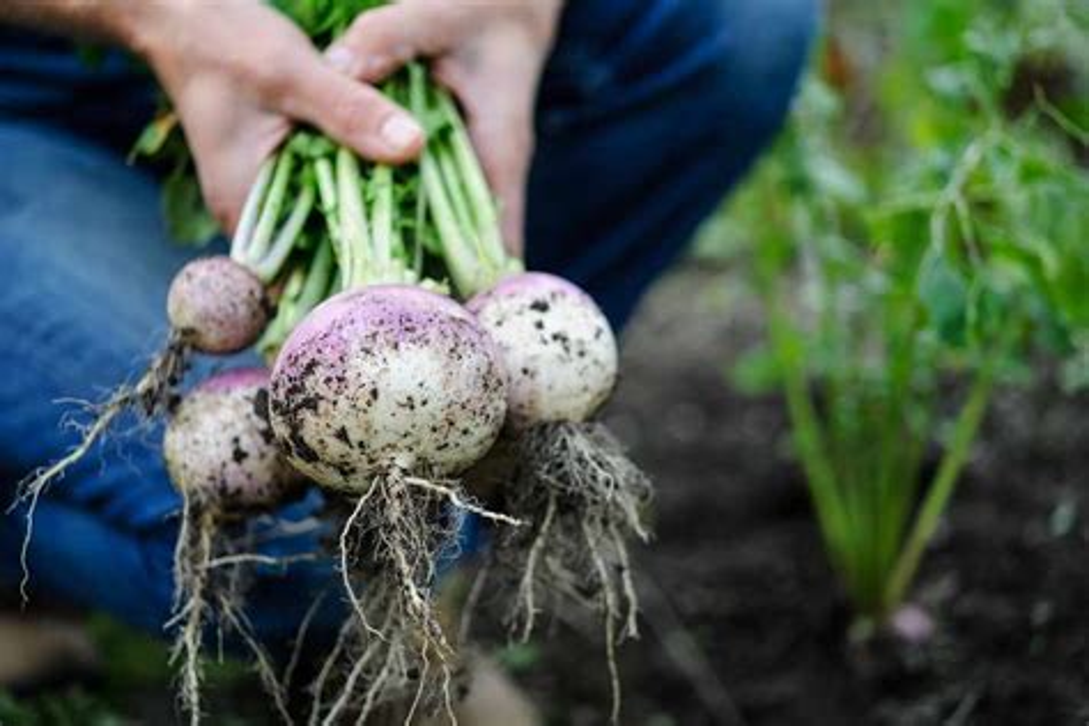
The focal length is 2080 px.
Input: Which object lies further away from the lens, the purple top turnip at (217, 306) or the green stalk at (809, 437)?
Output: The green stalk
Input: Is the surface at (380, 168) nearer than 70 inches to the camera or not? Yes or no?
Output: Yes
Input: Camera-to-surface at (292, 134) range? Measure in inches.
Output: Approx. 39.0 inches
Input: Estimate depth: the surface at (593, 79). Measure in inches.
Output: Approx. 47.1 inches
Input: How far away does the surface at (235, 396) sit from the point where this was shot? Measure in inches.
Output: Approx. 36.9 inches
